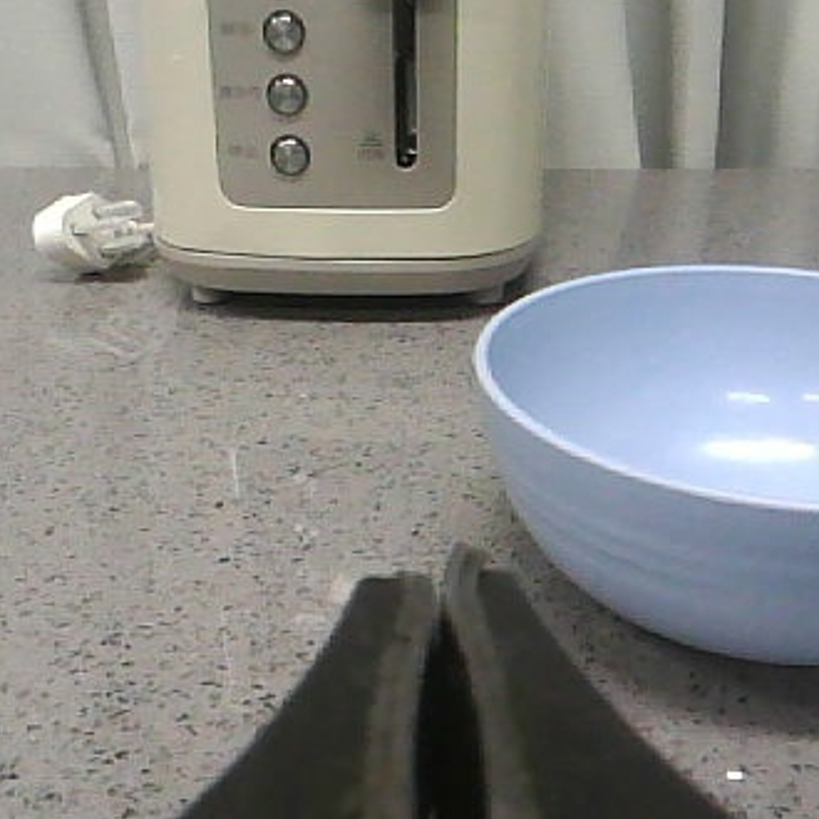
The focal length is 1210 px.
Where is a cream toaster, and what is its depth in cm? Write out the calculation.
Pixel: (338, 53)
Opposite edges: (145, 67), (539, 67)
Size in pixels = 539 - 145 = 394 px
Real size: about 13.7 cm
Distance from the camera = focal length * real size / size in pixels = 1210 * 13.7 / 394 = 42.1 cm
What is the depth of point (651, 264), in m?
0.518
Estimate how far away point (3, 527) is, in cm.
31.3
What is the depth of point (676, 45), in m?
0.663
